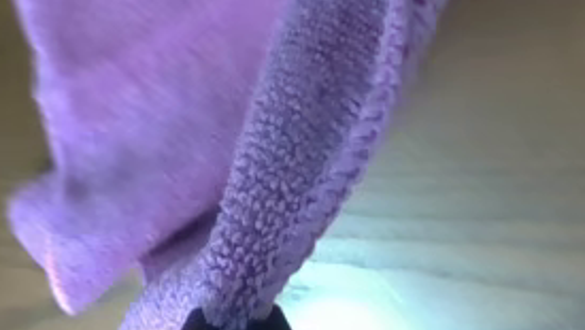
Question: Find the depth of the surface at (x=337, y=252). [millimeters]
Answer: 262 mm

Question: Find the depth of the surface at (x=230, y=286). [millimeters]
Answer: 92 mm

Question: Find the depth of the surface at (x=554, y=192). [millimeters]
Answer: 233 mm

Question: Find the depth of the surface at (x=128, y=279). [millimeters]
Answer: 296 mm

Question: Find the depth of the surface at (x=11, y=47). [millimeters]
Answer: 294 mm

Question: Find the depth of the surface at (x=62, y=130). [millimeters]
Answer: 282 mm

